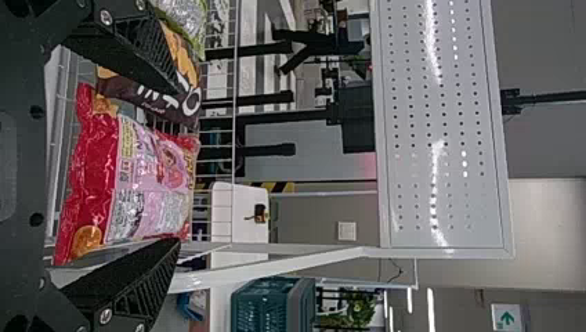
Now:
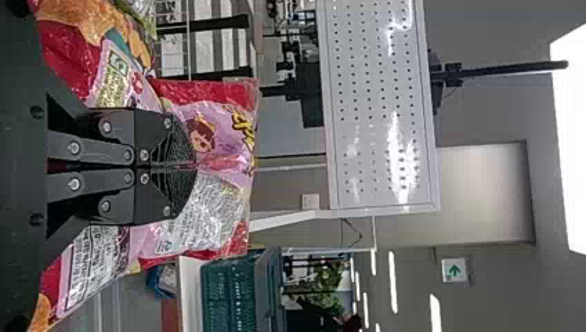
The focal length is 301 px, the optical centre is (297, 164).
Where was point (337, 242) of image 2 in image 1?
[374, 276]
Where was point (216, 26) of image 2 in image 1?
[259, 52]
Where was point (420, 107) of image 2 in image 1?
[489, 135]
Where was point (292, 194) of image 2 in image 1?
[327, 221]
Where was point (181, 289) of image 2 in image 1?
[210, 317]
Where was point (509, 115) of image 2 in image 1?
[573, 147]
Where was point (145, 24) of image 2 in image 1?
[194, 44]
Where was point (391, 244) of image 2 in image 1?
[435, 283]
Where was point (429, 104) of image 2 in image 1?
[500, 134]
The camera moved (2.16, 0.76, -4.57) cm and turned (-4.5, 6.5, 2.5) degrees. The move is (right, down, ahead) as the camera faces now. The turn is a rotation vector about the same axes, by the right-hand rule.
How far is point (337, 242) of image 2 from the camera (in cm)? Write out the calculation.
In image 1: (374, 276)
Lens distortion: small
With the camera's turn undone = (374, 276) rotated by (4.5, -6.5, -2.5) degrees = (341, 245)
Parallax in x = 341 − 337 = 4 px, too small to triangulate
Depth by eye ≈ 214.3 cm
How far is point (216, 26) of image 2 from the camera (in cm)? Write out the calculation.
In image 1: (259, 52)
Lens distortion: small
With the camera's turn undone = (259, 52) rotated by (4.5, -6.5, -2.5) degrees = (216, 24)
Parallax in y = 24 − 26 = -2 px, too small to triangulate
Depth by eye ≈ 179.2 cm
